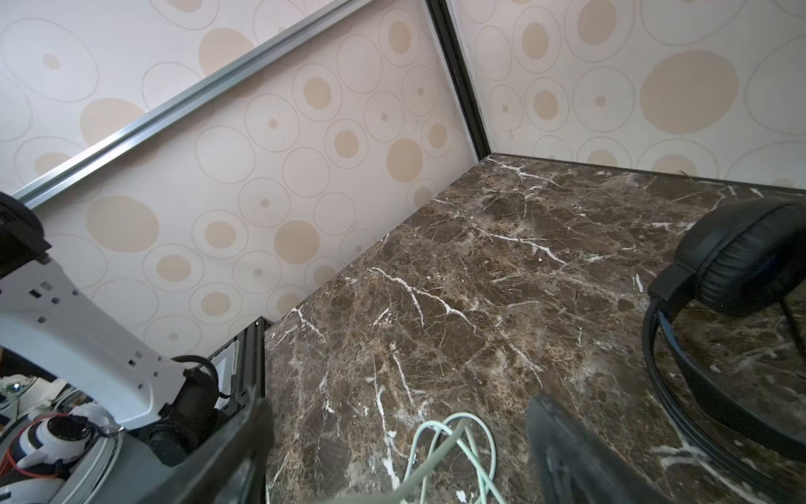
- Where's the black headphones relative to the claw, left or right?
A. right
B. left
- A
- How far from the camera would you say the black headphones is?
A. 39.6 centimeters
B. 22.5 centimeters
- B
